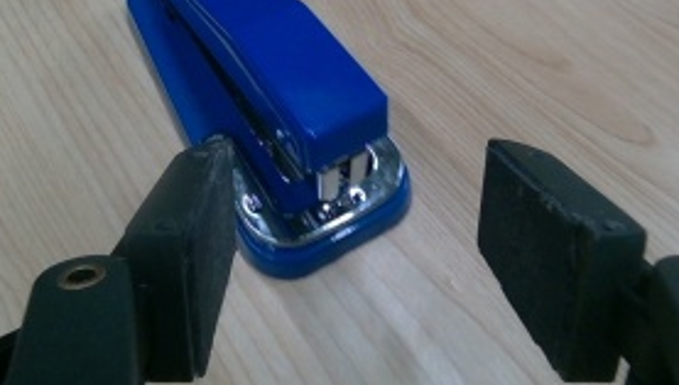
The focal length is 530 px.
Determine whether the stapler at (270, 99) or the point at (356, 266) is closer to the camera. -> stapler at (270, 99)
